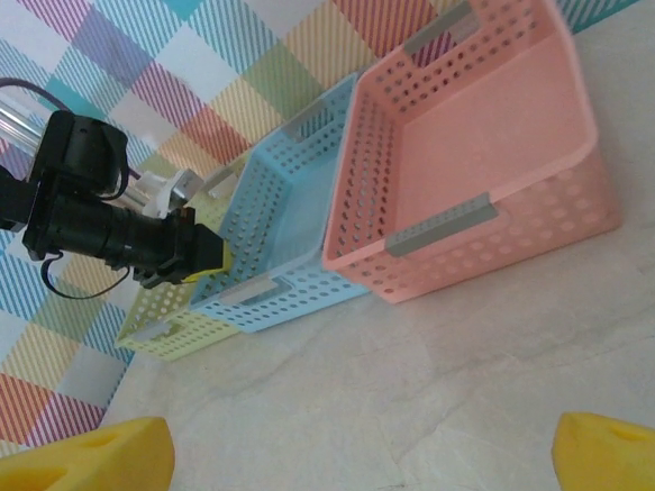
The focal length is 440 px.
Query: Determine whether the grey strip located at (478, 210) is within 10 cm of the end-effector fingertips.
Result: no
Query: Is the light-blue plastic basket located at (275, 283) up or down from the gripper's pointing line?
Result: down
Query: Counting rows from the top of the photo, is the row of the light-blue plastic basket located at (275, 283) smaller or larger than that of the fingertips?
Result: smaller
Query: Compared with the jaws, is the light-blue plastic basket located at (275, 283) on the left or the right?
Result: left
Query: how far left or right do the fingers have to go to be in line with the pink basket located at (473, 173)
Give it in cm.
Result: right by 10.9 cm
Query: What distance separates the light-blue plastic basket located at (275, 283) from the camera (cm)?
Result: 41.0 cm
